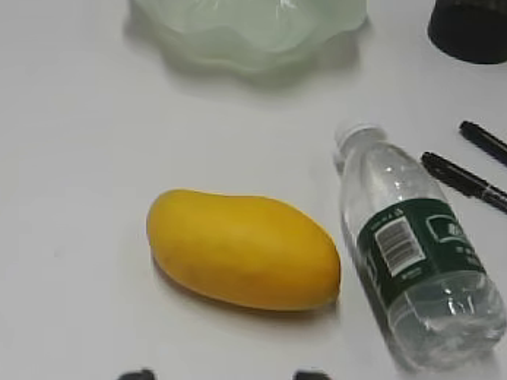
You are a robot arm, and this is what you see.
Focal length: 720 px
If the wrist camera rolled 180 degrees about its lens axis, on which side of the mango near (x=243, y=250) would the bottle near (x=415, y=256) appear, right or left? Left.
Pulling a string tight with the mango near (x=243, y=250) as the anchor and the bottle near (x=415, y=256) as the far end, which way does it stretch in the image, left or right? Right.
